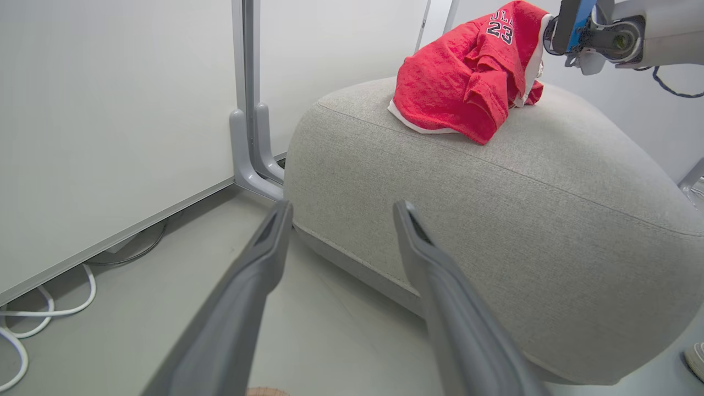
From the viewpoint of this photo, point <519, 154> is 0.31 m away.
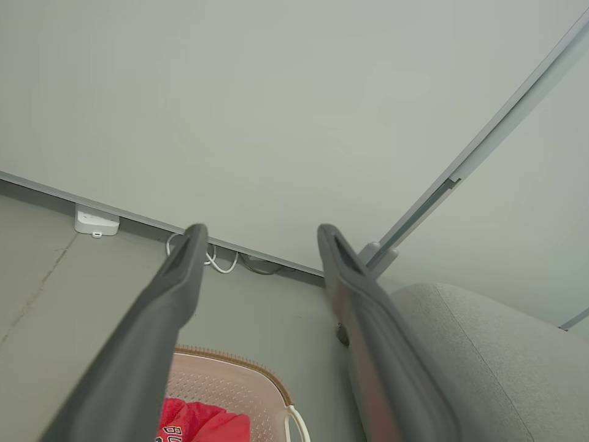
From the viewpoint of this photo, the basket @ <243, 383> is 0.48 m away.
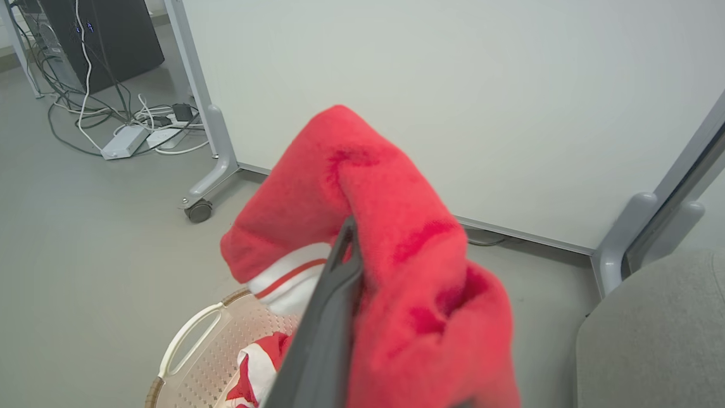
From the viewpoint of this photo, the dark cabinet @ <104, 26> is 1.39 m away.
